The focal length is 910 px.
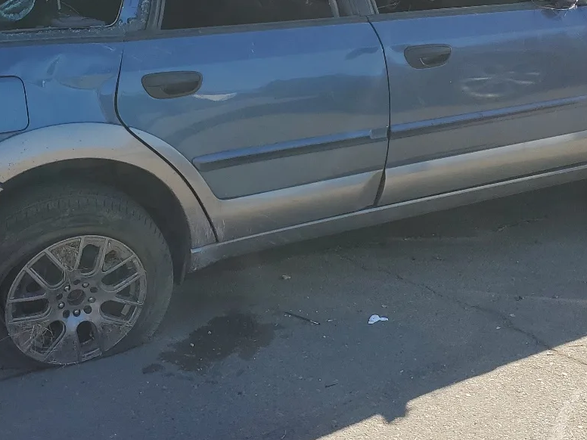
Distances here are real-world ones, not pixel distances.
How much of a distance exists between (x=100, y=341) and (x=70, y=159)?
2.44 ft

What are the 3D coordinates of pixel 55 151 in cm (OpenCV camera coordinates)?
(-78, -22, 291)

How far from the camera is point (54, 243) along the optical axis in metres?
3.05

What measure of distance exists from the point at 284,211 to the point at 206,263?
0.36m

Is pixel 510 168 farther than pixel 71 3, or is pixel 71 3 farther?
pixel 510 168

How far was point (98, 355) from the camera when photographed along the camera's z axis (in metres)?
3.35

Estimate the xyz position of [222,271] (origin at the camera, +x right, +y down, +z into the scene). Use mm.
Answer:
(-320, 228, 4097)

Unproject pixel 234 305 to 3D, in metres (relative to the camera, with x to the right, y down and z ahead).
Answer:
(-0.25, 0.35, 3.80)

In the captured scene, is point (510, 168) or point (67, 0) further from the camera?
point (510, 168)

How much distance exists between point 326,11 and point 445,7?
646 millimetres

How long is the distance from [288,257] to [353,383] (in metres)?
1.08

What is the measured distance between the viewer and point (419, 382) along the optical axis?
3.28m

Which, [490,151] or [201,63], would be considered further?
[490,151]

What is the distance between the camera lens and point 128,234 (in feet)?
10.4

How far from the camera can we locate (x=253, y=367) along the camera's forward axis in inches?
132

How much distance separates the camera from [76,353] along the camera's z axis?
3291 mm

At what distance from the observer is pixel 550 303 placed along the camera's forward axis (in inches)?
152

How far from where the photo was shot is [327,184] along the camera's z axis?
3560mm

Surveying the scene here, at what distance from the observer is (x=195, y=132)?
3168 millimetres

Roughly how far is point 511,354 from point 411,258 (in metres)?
0.89

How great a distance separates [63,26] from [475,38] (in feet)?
5.52
